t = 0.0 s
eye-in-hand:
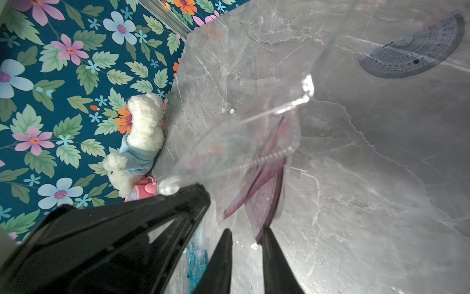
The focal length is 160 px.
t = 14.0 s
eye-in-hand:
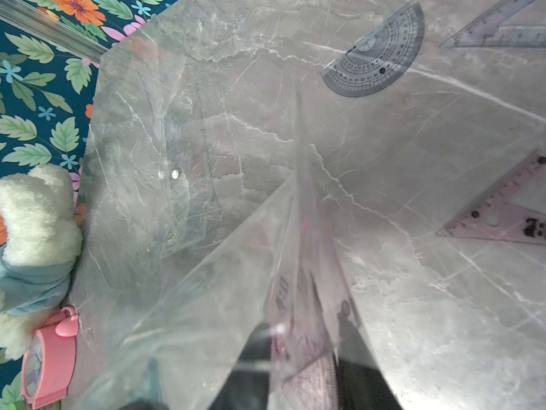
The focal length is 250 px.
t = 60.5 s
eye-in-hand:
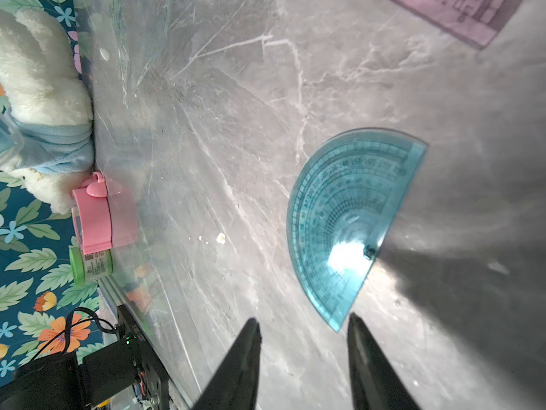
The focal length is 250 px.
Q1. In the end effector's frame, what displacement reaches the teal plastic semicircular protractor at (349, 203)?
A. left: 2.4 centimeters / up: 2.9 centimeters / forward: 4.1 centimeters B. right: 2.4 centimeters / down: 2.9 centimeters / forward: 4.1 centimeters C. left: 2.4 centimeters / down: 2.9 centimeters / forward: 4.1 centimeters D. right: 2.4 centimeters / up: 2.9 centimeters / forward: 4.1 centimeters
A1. D. right: 2.4 centimeters / up: 2.9 centimeters / forward: 4.1 centimeters

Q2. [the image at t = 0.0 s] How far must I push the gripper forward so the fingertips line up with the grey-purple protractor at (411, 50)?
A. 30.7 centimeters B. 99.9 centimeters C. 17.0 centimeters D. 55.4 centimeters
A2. C. 17.0 centimeters

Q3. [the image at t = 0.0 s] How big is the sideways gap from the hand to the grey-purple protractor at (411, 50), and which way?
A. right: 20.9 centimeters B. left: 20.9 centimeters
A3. A. right: 20.9 centimeters

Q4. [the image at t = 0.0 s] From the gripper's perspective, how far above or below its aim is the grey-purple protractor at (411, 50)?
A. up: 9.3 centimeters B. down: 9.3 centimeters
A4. A. up: 9.3 centimeters

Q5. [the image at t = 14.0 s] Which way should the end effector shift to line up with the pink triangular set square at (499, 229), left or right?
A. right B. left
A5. A. right

